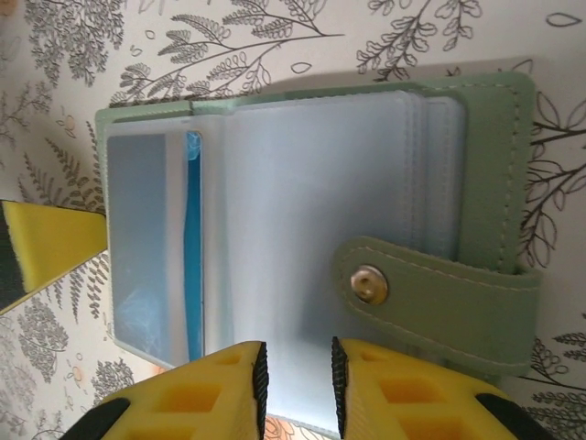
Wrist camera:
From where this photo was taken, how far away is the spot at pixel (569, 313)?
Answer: 3.0 in.
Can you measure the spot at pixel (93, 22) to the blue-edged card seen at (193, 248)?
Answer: 4.5 in.
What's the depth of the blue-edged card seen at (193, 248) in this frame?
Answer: 4.8 in.
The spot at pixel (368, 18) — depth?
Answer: 3.6 in.
